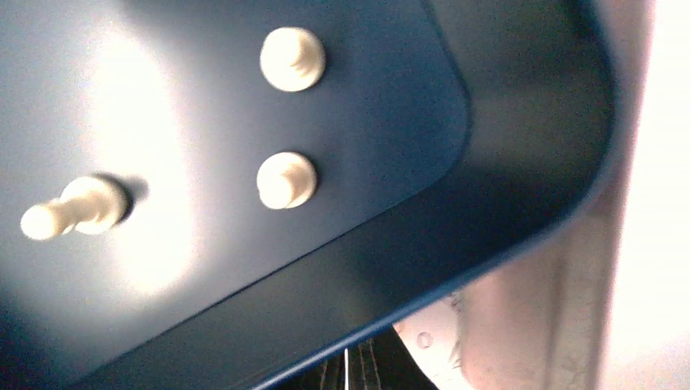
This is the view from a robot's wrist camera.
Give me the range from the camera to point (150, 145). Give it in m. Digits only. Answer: 0.102
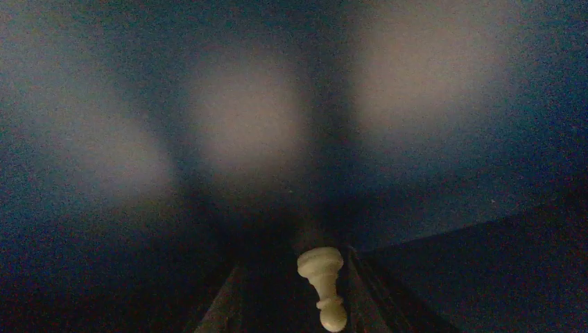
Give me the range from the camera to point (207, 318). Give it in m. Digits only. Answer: 0.063
